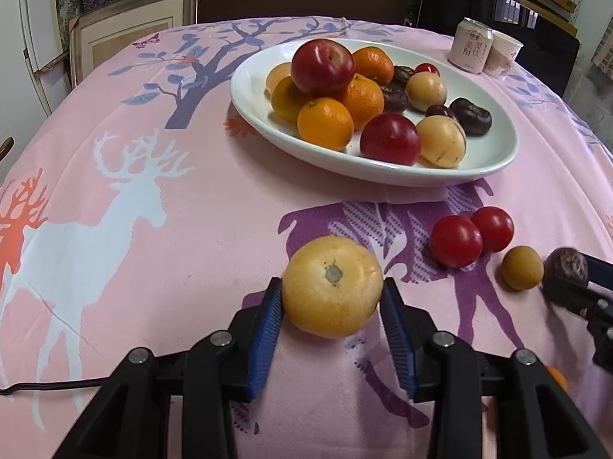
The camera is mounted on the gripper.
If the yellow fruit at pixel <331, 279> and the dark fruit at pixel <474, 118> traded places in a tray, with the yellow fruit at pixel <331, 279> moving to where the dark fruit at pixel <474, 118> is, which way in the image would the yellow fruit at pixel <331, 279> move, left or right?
right
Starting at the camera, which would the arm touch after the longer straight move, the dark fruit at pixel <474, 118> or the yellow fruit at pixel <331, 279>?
the dark fruit
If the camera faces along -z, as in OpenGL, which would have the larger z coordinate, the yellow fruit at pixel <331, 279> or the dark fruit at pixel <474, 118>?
the yellow fruit
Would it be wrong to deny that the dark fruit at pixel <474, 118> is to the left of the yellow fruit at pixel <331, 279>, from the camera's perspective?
no
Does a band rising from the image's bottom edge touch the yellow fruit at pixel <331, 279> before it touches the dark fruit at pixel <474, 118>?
yes
